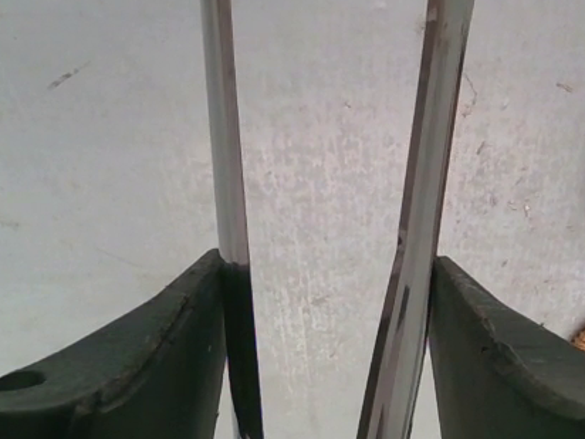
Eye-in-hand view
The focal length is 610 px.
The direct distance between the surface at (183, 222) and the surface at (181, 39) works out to 7.4 centimeters.
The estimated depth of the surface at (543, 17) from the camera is 19.8 centimeters.
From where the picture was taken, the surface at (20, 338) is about 27.5 centimeters away.
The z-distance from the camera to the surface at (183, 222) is 24.2 centimeters.
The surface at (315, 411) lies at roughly 31.8 centimeters from the camera.
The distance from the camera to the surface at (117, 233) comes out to 24.3 centimeters.
